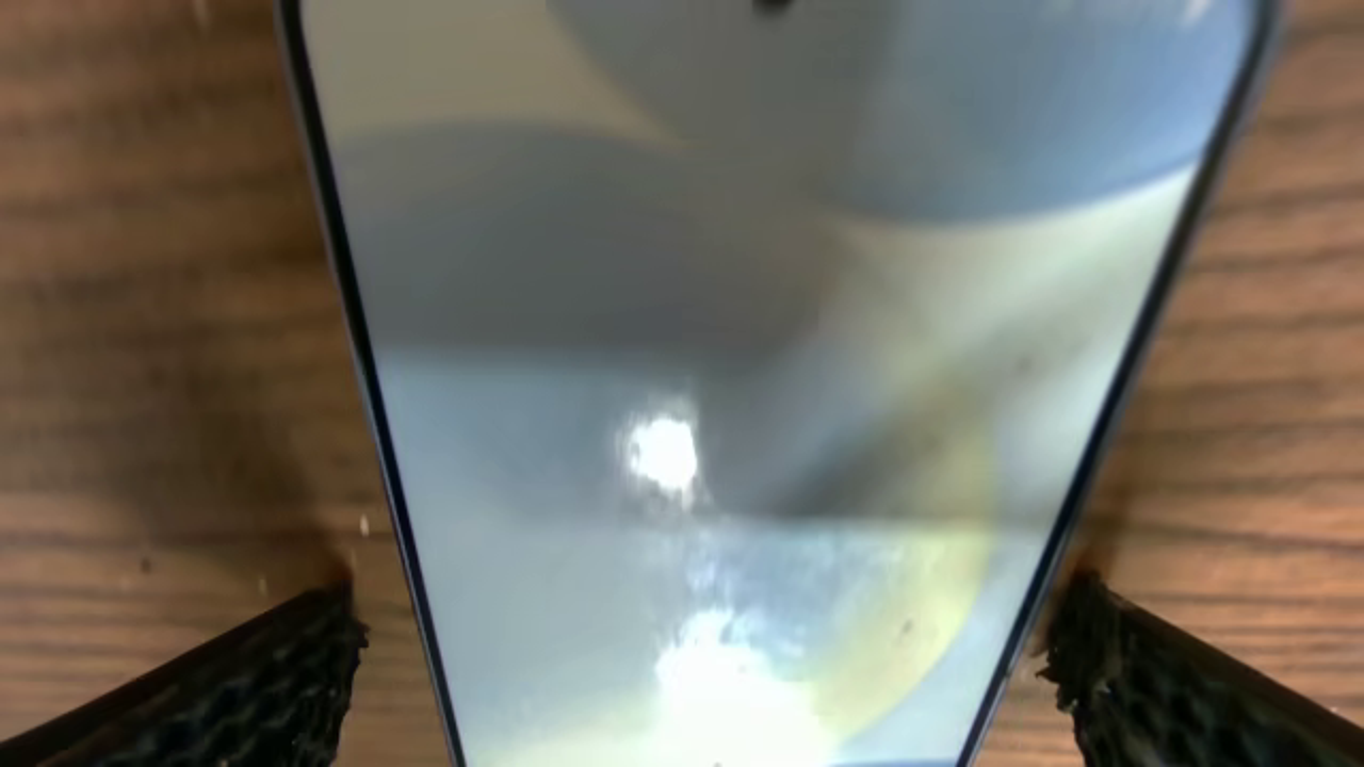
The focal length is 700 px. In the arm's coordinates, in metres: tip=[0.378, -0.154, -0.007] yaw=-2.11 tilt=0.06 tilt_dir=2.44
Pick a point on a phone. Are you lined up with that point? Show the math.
Phone: at (759, 243)
Where the gripper would land: (677, 625)
Gap right in the image ≈ 0.008 m
Gap up in the image ≈ 0.054 m
Image right, in the arm's axes = (cos(yaw), sin(yaw)) = (cos(-2.11), sin(-2.11)) = (-0.513, -0.858)
Image up, in the arm's axes = (-sin(yaw), cos(yaw)) = (0.858, -0.513)
Move = gap right × image right + gap up × image up = 0.008 × (-0.513, -0.858) + 0.054 × (0.858, -0.513) = (0.042, -0.035) m
Goal = tip + move = (0.378, -0.154) + (0.042, -0.035) = (0.420, -0.189) m
Length of the move = √(0.042² + (-0.035)²) = 0.055 m
Lined up (within 0.02 m)? 0.055 ≥ 0.02, so no
